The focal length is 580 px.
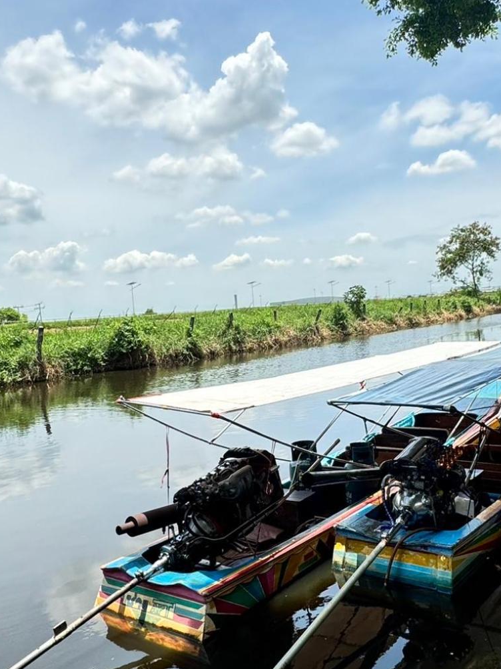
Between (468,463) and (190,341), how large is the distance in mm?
19043

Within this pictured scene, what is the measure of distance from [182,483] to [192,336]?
17032mm

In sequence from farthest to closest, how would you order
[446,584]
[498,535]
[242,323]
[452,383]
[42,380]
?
[242,323], [42,380], [452,383], [498,535], [446,584]

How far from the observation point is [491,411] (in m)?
9.10

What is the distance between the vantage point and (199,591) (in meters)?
4.93

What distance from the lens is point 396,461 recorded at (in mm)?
5656

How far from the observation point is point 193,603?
4931 millimetres

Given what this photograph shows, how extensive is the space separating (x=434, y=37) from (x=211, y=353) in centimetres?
1859

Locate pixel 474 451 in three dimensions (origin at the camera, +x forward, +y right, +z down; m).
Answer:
(8.03, 3.17, 1.64)

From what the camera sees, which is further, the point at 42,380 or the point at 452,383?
the point at 42,380

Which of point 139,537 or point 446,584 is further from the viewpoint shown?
point 139,537

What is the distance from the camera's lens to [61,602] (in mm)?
6257

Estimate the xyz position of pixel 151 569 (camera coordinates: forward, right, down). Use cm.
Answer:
(520, -85, 205)

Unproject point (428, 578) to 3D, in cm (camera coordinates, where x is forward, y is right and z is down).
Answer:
(507, 157, 214)

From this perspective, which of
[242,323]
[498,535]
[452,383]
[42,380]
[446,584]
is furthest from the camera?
[242,323]

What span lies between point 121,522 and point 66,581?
4.97ft

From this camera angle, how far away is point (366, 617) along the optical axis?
540 cm

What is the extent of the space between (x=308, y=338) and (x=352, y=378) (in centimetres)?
2309

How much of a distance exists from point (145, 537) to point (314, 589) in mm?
2673

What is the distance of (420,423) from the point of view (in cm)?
972

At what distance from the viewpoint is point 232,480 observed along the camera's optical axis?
585cm

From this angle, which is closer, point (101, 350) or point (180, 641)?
point (180, 641)

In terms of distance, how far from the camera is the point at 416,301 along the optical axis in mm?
47010
